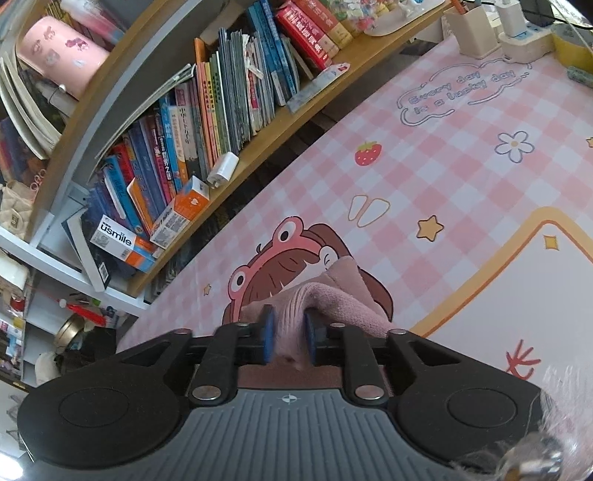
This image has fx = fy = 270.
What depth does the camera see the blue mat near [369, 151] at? No blue mat in this image.
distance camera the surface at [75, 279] 46 centimetres.
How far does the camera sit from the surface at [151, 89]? 49 centimetres.
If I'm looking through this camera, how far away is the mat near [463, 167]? 22 centimetres.
